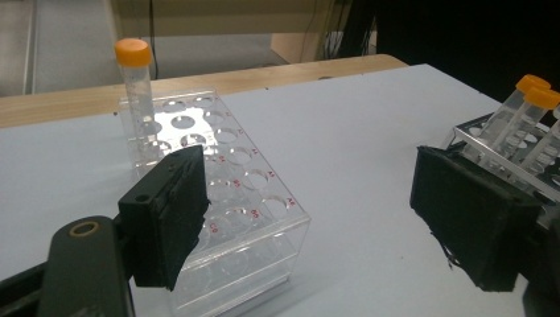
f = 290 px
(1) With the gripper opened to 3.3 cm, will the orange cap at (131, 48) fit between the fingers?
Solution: yes
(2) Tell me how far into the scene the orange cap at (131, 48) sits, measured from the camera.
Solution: 18.0 cm
